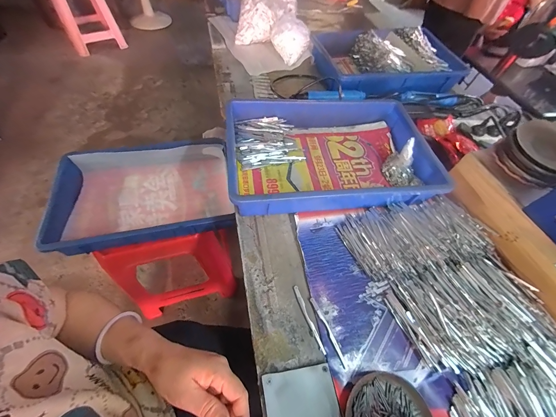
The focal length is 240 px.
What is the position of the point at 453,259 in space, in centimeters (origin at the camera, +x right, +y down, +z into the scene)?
(31.5, 9.1, 43.1)

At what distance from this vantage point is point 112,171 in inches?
27.68

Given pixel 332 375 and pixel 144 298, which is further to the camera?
pixel 144 298

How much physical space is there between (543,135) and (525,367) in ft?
1.31

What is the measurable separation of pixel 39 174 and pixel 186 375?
1.73m

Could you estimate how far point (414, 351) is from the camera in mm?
371

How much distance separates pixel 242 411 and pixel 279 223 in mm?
286

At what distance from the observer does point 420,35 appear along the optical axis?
80.4cm

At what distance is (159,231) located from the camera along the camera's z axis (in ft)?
1.82

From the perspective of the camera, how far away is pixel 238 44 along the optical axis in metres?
0.87

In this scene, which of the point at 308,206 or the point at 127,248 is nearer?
the point at 308,206

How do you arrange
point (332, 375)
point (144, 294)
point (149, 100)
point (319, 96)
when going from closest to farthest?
1. point (332, 375)
2. point (319, 96)
3. point (144, 294)
4. point (149, 100)

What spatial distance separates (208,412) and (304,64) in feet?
2.99

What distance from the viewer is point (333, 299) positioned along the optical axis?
399 mm

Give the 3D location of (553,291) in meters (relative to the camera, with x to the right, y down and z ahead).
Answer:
(0.448, 0.135, 0.392)

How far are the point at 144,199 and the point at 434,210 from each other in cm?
70.9

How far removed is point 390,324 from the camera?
1.271ft

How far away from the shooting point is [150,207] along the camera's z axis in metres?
0.66

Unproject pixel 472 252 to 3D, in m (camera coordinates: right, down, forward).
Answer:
(0.349, 0.078, 0.432)

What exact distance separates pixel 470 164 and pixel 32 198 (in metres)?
1.93

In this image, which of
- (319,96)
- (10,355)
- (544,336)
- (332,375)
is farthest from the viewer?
(319,96)

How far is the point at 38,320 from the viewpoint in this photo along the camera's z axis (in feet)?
0.79
